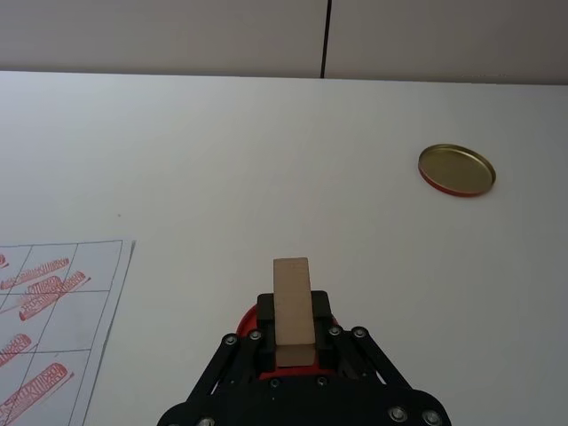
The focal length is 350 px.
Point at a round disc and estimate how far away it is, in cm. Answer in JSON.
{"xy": [457, 169], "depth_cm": 32.2}
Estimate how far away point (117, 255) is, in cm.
25.8
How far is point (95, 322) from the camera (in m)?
0.22
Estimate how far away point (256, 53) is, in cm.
40.0
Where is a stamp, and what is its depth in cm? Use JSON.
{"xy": [292, 303], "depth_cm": 16.4}
